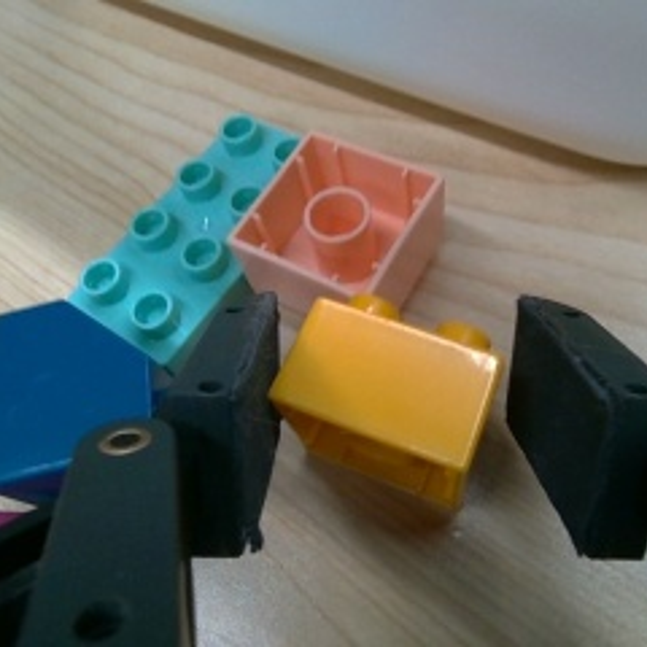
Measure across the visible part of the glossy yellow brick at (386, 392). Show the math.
True size ≈ 2.9 cm
Edge pixels: (294, 346), (482, 440)
Size in pixels = √((482 - 294)² + (440 - 346)²) = 210 px
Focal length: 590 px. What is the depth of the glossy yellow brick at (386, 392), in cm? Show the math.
Depth = focal length · true size / size in pixels = 590 · 2.9 / 210 = 8.1 cm
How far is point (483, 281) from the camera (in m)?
0.129
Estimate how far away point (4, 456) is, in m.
0.091
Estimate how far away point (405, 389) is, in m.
0.080
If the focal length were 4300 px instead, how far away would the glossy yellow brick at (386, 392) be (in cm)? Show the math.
Depth = focal length · true size / size in pixels = 4300 · 2.9 / 210 = 59.4 cm
